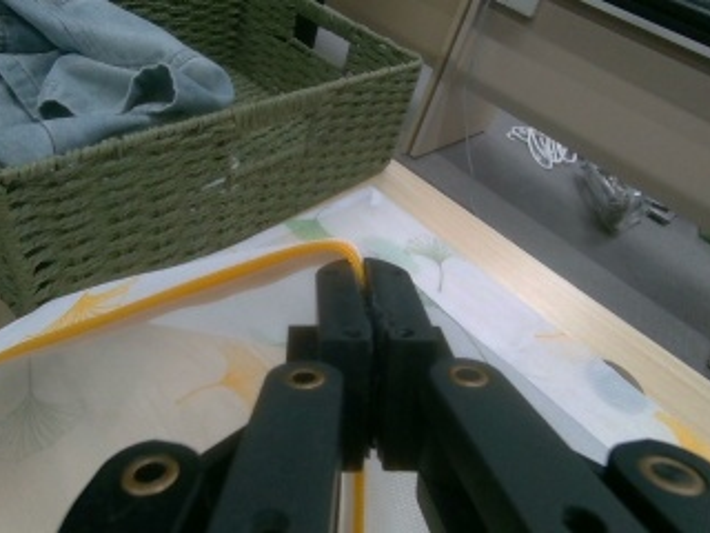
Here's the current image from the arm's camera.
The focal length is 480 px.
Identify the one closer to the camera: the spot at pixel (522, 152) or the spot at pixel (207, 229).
spot at pixel (207, 229)
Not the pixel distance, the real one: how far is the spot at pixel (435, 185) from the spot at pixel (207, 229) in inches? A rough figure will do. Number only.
62
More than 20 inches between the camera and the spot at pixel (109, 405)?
No
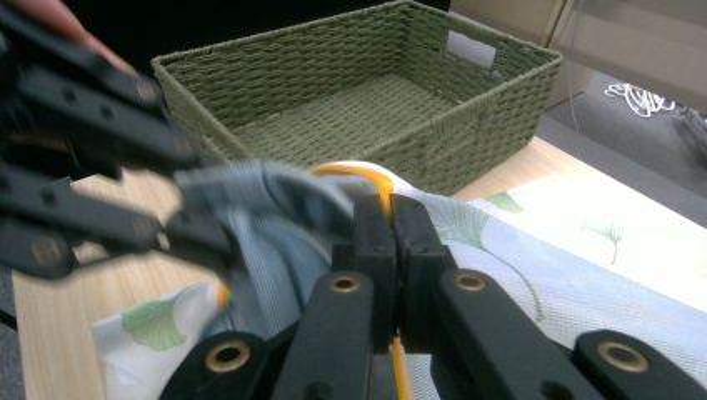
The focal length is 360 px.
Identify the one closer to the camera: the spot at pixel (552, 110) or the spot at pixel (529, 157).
spot at pixel (529, 157)
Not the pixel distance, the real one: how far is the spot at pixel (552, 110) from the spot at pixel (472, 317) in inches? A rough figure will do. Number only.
82
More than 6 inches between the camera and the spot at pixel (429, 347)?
No
